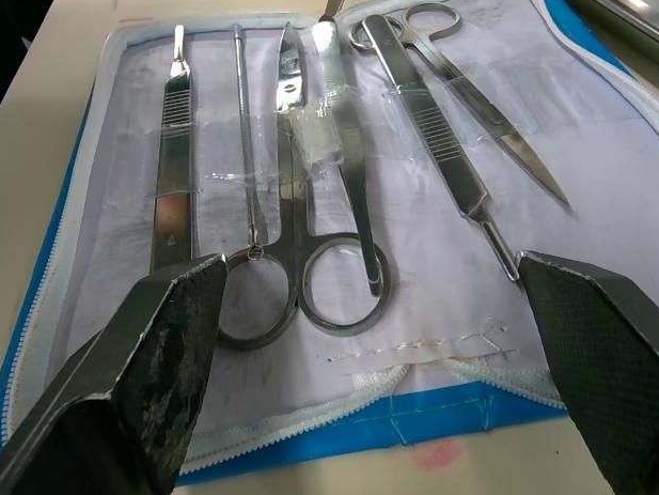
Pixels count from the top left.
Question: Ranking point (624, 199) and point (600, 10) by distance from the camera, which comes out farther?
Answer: Point (600, 10)

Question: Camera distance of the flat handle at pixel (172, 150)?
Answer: 12 cm

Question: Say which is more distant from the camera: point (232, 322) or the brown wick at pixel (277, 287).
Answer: I can't tell, because I don't see any brown wick.

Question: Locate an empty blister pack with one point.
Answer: The camera can't see the empty blister pack from here.

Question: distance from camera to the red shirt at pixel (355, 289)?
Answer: I don't see the red shirt anywhere in the frame.

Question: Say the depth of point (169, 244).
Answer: 10 cm

